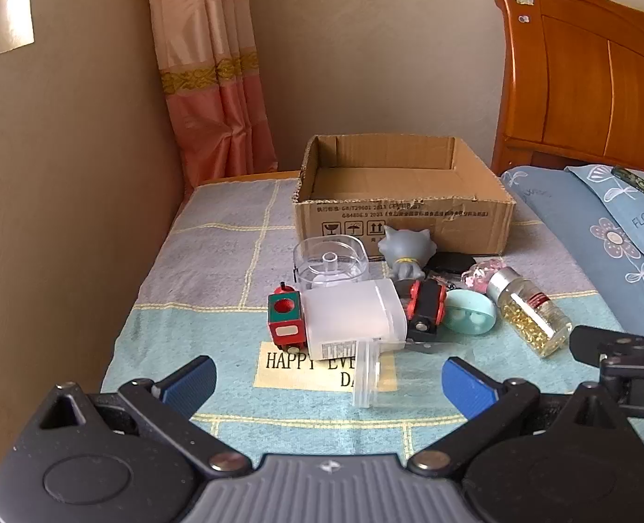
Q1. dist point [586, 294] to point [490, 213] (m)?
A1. 0.163

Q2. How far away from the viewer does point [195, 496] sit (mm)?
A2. 48

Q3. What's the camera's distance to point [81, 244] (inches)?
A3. 20.1

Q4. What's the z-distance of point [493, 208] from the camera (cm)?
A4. 34.8

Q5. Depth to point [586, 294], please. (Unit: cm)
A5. 32.9

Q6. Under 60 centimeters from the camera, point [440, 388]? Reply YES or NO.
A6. YES

